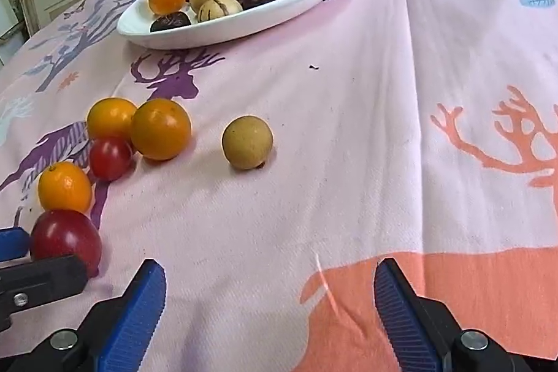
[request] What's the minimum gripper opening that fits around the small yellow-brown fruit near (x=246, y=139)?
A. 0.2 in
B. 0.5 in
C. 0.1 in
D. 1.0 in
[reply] D. 1.0 in
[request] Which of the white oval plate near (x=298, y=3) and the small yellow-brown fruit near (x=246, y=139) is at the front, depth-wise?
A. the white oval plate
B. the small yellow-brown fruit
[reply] B. the small yellow-brown fruit
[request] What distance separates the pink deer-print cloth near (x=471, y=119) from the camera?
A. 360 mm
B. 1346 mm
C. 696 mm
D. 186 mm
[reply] D. 186 mm
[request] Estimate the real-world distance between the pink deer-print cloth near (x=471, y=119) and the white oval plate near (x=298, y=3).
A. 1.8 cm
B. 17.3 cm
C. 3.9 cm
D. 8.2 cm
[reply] B. 17.3 cm
